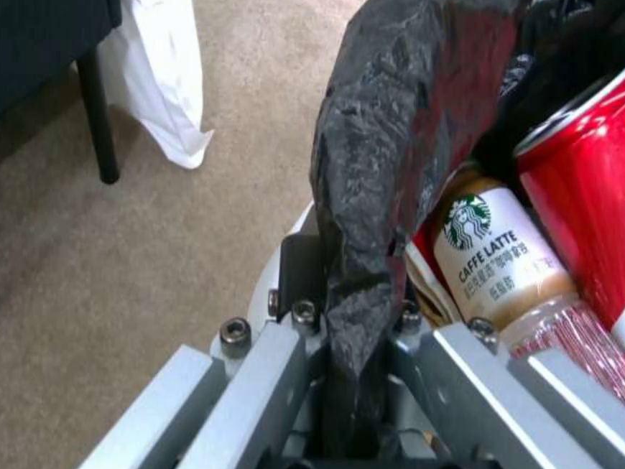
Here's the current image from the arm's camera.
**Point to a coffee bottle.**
(503, 257)

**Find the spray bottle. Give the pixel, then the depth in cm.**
Can't see any spray bottle

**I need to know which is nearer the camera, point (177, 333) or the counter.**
No counter visible

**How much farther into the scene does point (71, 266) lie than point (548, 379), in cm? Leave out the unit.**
35.3

